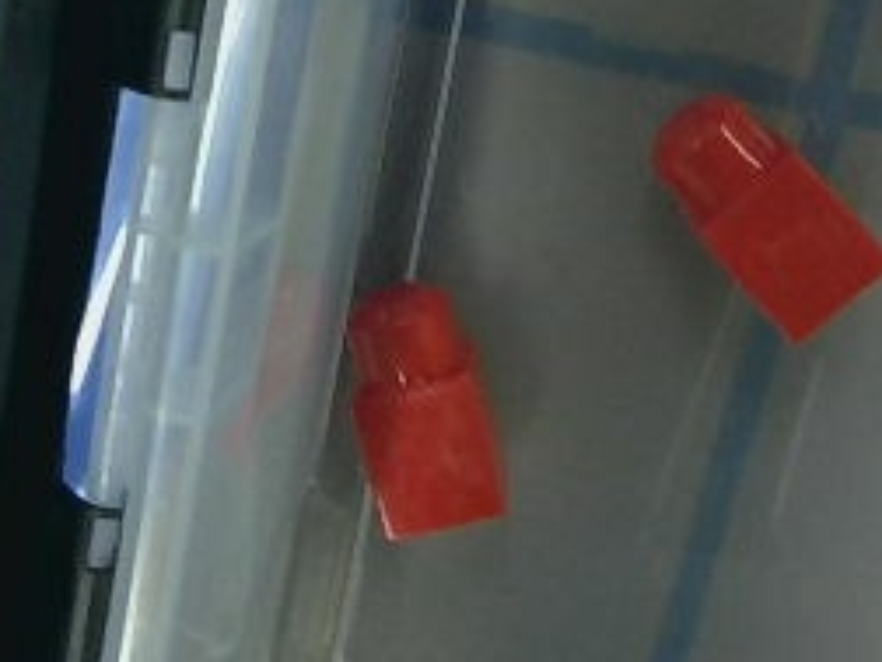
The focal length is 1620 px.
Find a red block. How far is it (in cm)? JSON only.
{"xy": [764, 208], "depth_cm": 37.0}
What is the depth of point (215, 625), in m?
0.251
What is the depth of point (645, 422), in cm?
40.6
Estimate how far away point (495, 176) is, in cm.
39.3
